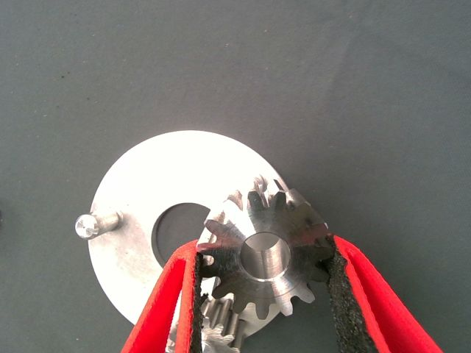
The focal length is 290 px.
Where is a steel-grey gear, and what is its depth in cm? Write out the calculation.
Pixel: (268, 254)
Opposite edges: (248, 193), (282, 312)
Size in pixels = sqrt((282 - 248)^2 + (312 - 193)^2) = 124 px
Actual size ≈ 4.1 cm
Depth = focal length * actual size / size in pixels = 290 * 4.1 / 124 = 9.6 cm
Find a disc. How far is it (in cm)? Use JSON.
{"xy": [133, 184], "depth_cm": 17.5}
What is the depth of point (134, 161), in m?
0.174
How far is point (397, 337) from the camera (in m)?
0.064
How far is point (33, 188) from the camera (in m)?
0.188
